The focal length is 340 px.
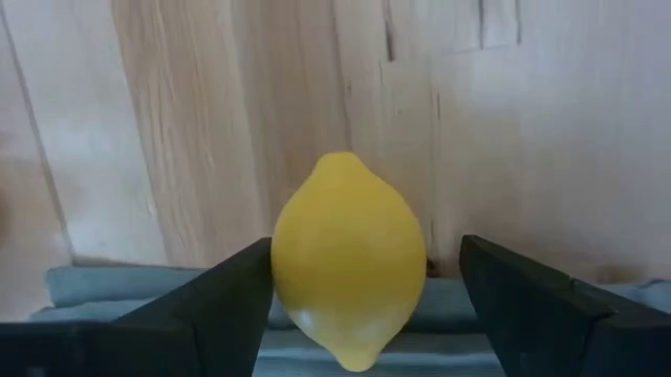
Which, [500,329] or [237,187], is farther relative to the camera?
[237,187]

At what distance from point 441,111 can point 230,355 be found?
0.089m

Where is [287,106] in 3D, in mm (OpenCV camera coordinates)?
(-17, -28, 114)

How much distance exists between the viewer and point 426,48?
0.103 metres

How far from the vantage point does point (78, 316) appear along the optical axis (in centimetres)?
13.6

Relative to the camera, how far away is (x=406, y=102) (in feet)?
0.352

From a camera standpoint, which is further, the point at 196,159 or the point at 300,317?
the point at 196,159

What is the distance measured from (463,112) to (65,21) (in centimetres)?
14.3

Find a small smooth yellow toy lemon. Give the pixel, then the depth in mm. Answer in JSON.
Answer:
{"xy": [349, 254], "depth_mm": 87}

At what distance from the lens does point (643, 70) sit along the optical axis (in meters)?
0.095

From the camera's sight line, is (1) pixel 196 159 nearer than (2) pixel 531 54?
No

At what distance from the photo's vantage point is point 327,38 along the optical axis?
10.7 cm

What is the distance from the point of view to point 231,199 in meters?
0.125

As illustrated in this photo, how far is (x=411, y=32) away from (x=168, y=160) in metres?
0.096

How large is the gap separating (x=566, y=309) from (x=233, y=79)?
0.112 m

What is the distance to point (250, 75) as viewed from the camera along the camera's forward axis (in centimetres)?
11.4

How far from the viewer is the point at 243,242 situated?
0.420ft

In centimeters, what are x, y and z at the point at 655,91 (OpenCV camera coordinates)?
(9.0, -2.8, 9.6)
